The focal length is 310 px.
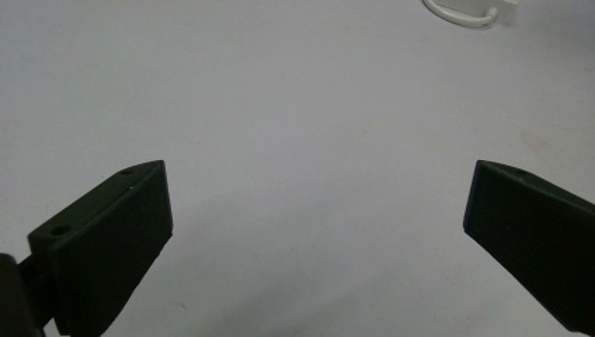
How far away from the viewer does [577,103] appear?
26.8cm

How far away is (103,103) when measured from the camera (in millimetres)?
191

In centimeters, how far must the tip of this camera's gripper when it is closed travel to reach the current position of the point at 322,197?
6.2

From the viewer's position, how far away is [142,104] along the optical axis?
19.5cm

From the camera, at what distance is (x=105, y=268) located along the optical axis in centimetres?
6.4

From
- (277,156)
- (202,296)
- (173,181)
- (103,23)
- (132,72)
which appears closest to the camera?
(202,296)

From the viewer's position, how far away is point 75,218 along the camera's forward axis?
62mm

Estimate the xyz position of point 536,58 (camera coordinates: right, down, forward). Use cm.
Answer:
(24.6, -11.4, 31.1)

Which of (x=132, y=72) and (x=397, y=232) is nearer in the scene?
(x=397, y=232)

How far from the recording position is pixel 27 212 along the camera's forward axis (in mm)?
143

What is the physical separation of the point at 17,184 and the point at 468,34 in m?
0.393

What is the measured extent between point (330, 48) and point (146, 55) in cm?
14.7

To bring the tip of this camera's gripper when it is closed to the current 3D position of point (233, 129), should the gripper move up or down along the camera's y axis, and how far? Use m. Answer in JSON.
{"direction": "up", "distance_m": 0.026}

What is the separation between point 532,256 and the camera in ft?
0.242

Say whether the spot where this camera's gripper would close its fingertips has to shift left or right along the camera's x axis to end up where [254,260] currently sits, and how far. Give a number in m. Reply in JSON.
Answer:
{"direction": "left", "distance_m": 0.030}

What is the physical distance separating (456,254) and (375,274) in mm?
49

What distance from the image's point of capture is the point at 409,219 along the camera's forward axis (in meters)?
0.171

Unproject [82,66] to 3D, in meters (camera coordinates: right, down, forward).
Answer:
(-0.149, -0.071, 0.209)

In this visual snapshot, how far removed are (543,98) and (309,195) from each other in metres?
0.241

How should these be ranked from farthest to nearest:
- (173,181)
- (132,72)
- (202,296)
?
(132,72), (173,181), (202,296)

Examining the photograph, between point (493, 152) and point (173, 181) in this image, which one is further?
point (493, 152)

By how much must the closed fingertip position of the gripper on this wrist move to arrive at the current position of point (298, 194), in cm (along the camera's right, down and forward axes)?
(-1.0, 1.2, 5.9)

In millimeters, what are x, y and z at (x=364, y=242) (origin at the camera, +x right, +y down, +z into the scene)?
(35, 38, 158)

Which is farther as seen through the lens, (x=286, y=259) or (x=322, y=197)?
(x=322, y=197)

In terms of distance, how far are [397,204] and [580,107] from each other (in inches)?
8.72

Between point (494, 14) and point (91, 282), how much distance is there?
43.1 centimetres

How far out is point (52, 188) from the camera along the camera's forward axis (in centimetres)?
15.2
